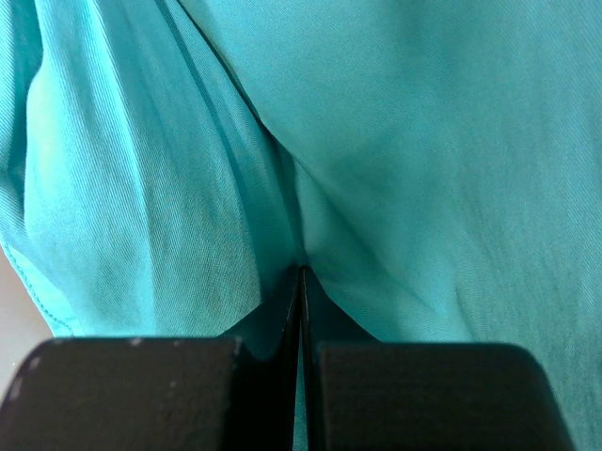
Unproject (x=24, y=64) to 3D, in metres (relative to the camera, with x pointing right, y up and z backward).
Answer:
(-0.085, 0.050, -0.111)

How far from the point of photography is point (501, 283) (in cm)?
11.2

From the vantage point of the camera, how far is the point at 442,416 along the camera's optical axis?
0.095 ft

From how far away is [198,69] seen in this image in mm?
111

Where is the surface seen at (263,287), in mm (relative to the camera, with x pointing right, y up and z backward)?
(-14, -20, -123)

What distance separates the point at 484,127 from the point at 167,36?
0.095 m

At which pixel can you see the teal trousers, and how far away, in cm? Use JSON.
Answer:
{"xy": [423, 169], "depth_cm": 11.2}

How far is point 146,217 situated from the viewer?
107mm

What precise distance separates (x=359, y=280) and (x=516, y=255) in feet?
0.167

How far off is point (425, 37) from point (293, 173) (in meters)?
0.057

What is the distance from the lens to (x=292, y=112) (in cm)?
11.5

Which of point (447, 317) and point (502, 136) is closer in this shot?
point (502, 136)

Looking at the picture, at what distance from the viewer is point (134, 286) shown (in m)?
0.115

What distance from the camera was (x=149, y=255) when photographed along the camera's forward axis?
11.0 centimetres

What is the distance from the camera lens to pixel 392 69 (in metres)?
0.102

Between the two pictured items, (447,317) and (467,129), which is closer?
(467,129)
